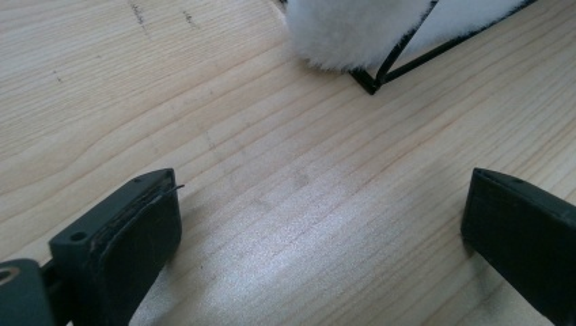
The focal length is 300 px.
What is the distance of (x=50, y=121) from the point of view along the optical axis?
12.0cm

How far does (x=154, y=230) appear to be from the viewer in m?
0.075

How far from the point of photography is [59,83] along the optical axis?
128mm

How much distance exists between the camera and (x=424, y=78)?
0.416 ft

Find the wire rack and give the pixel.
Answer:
(379, 75)

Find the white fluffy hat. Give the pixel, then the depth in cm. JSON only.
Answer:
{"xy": [347, 31], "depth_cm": 10.0}

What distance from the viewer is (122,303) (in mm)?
63

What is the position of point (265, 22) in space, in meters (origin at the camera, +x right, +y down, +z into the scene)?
(-0.011, -0.069, 0.143)

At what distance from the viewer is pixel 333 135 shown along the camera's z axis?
115 millimetres

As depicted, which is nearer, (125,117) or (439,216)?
(439,216)

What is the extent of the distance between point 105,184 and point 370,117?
10.4 centimetres

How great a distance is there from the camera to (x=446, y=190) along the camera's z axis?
0.342 ft

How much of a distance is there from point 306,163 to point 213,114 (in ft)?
0.142

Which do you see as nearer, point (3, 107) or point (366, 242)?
point (366, 242)

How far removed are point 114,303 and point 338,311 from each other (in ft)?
0.198

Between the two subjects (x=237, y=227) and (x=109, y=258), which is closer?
(x=109, y=258)

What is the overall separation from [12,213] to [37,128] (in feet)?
0.117

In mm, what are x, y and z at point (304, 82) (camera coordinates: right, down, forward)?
(7, -35, 127)

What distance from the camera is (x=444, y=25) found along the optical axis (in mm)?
131
